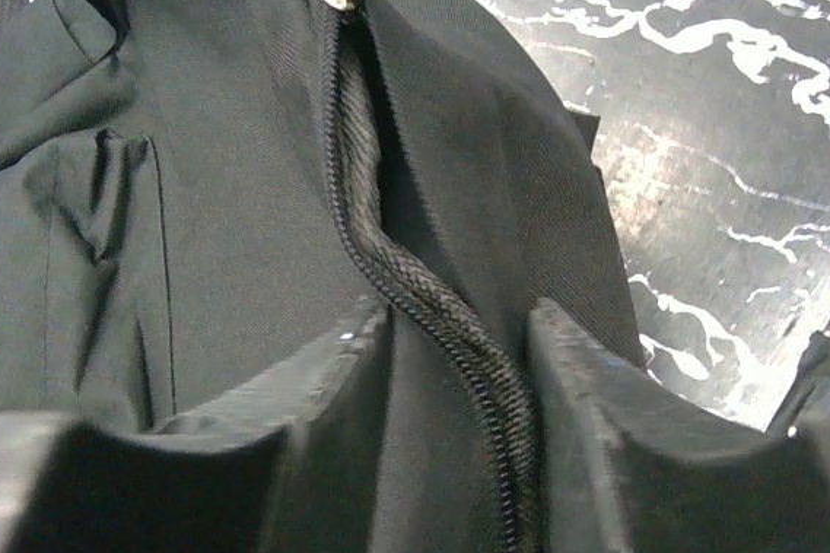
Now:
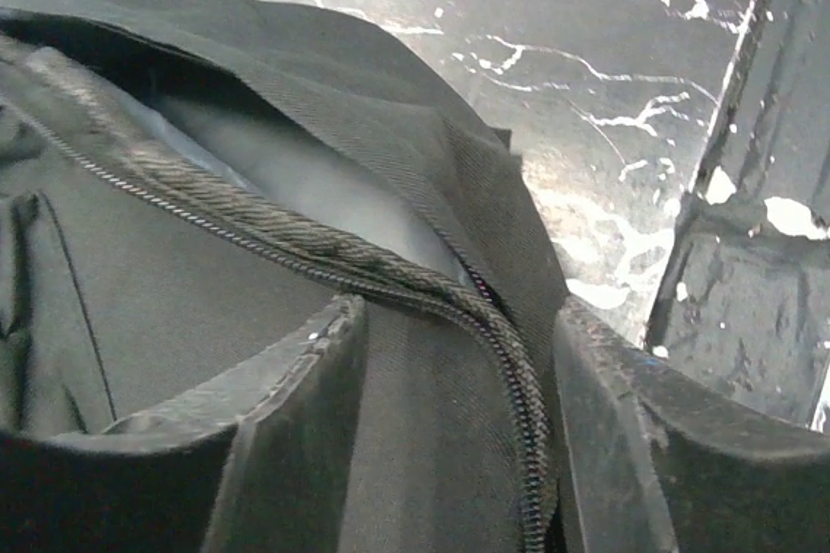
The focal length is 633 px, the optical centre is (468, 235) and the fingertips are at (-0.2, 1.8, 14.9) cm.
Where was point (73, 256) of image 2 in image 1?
[165, 199]
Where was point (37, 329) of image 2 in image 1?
[123, 260]
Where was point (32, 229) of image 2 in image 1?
[137, 170]
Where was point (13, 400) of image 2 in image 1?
[90, 319]
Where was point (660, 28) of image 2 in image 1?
[819, 151]
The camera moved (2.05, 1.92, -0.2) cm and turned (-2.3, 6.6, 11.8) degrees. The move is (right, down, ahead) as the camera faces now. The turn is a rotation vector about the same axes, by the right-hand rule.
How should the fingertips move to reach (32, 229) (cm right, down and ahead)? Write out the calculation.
Match in image 1: (137, 170)
Lens distortion: small
Without the rotation = (137, 170) rotated by (2.3, -6.6, -11.8) degrees = (27, 221)
Parallax in y = 221 - 229 = -8 px, too small to triangulate
Depth by eye ~ 24.8 cm
Right of the camera ~ -17.3 cm
Down from the camera ~ -0.2 cm
Offset = (right, down, depth) - fingertips = (-17.3, -0.2, 24.8) - (-0.2, 1.8, 14.9) = (-17.1, -2.0, 9.9) cm
Would closing now pinch that exact spot? no
